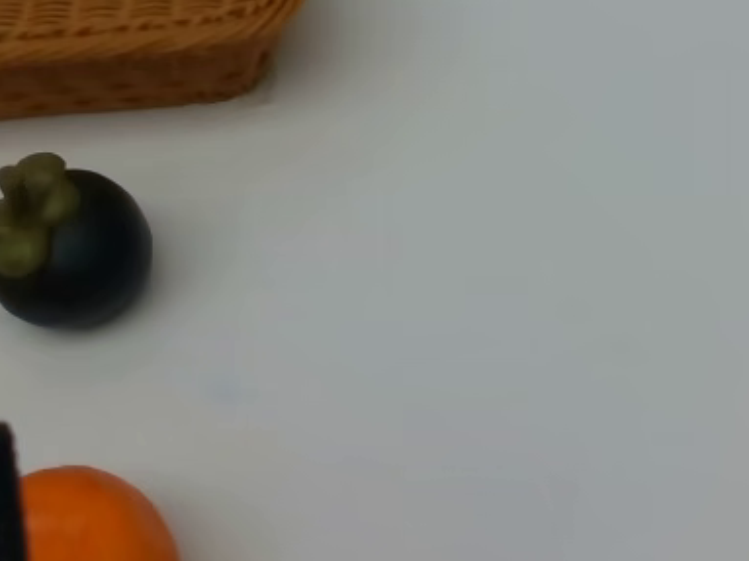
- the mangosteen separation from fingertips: 34.7 cm.
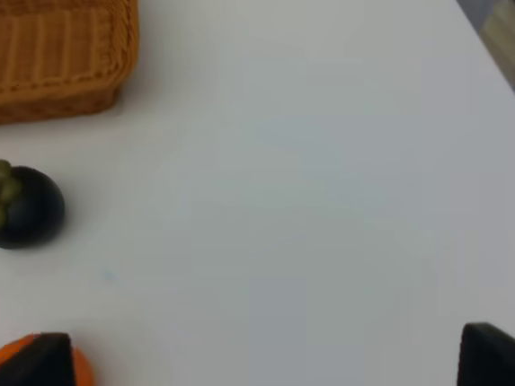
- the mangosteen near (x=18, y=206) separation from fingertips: 31.1 cm.
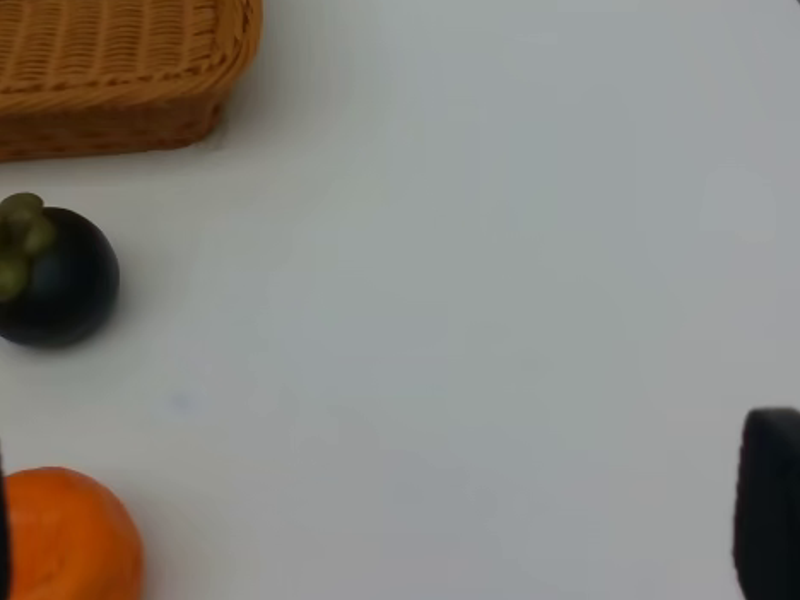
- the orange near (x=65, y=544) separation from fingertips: 27.1 cm.
